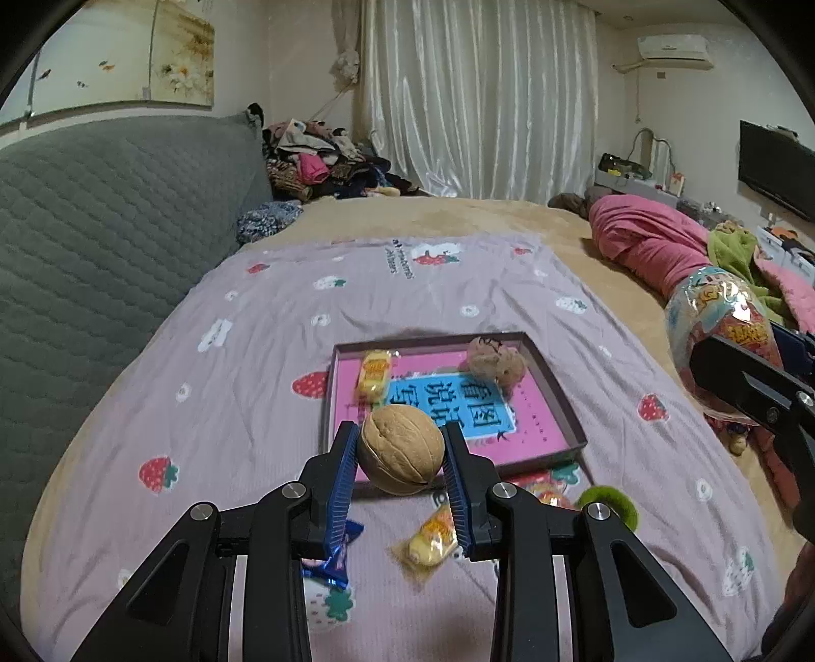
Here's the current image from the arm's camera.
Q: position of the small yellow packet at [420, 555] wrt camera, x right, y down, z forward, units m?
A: (0.016, 0.184, 0.237)
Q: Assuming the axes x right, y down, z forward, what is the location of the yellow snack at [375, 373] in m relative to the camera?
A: (-0.037, 0.034, 0.424)
